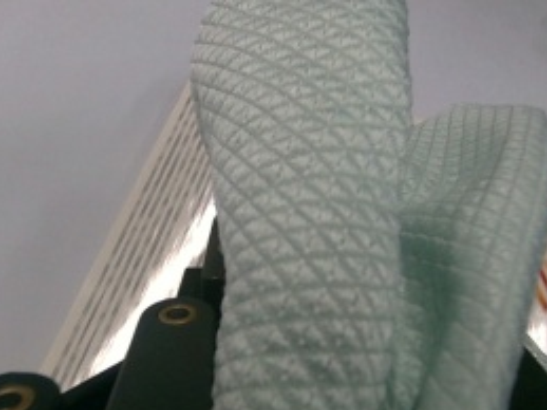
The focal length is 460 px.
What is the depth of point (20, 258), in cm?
12.2
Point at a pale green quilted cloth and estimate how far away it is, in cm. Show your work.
Location: (385, 216)
Endpoints: (224, 252), (541, 252)
Size in pixels = 541 - 224 = 317 px
True size ≈ 4.6 cm
Distance = focal length · true size / size in pixels = 460 · 4.6 / 317 = 6.7 cm
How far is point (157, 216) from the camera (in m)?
0.122
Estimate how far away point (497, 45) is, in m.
0.179
